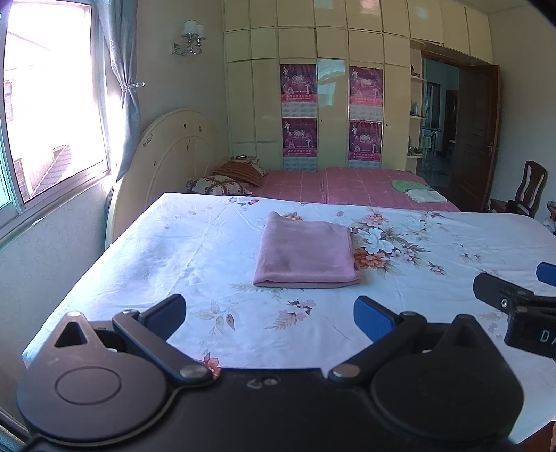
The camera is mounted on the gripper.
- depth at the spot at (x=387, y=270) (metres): 0.60
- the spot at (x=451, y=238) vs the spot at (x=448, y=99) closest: spot at (x=451, y=238)
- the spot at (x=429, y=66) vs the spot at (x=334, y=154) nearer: spot at (x=334, y=154)
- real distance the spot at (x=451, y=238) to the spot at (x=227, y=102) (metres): 2.65
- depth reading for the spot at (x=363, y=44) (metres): 2.09
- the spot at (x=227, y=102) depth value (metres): 2.60
